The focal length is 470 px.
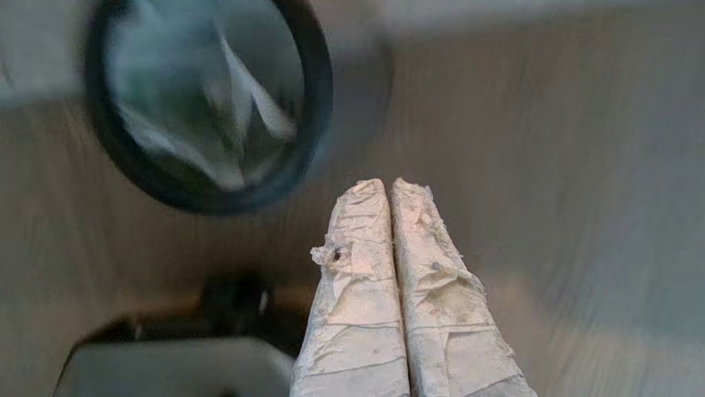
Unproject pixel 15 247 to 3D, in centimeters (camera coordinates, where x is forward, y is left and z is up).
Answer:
(84.2, 61.5, -9.0)

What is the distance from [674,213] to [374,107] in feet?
1.362

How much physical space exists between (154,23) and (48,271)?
0.660 meters

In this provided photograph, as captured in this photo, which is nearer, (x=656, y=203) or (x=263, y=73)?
(x=263, y=73)

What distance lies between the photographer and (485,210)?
0.660m

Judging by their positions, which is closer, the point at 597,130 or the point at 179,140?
the point at 179,140

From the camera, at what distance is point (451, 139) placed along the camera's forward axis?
2.110ft

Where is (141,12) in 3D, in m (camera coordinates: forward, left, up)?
(0.376, 0.167, 0.146)

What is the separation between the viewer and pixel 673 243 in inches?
24.54

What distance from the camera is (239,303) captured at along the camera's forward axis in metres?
0.649

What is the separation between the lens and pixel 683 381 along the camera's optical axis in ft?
2.191

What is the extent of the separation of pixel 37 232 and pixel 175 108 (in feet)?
1.956

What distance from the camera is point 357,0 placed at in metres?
0.623

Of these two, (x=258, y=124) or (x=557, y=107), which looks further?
(x=557, y=107)

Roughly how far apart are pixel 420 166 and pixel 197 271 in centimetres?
40.9

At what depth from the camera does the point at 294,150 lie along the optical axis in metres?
0.349

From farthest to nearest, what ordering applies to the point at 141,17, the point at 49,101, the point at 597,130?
the point at 49,101 → the point at 597,130 → the point at 141,17

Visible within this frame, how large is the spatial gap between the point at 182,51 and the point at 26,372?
0.874 m

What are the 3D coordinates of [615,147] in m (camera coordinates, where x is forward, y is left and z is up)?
(0.607, -0.334, 0.064)

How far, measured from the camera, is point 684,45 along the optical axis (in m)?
0.565

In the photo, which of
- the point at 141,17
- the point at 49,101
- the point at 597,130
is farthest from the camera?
the point at 49,101

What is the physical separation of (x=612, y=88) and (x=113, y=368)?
68.8cm

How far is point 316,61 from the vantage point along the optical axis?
334mm
